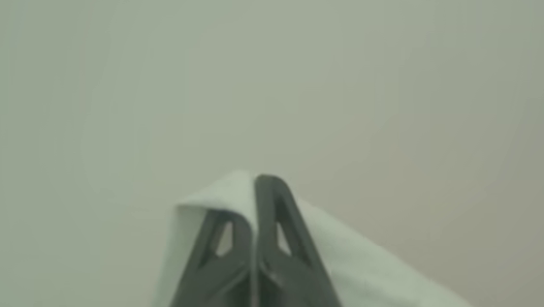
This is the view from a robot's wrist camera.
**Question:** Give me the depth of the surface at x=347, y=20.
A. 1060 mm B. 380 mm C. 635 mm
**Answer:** B.

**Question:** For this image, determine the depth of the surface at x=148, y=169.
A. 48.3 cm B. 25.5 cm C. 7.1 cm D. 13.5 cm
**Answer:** B.

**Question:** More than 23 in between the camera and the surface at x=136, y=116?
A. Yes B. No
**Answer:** B.

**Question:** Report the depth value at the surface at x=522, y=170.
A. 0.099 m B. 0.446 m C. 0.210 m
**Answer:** B.

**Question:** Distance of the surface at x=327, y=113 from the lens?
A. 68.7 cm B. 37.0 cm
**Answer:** B.

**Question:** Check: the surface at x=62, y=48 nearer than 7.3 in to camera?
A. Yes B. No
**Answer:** B.

